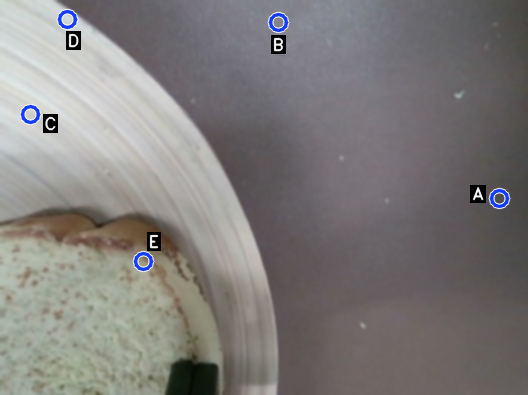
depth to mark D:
13 cm.
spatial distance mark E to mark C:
6 cm.
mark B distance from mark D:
8 cm.
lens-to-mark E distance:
15 cm.
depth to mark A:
21 cm.
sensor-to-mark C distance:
15 cm.
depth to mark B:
18 cm.
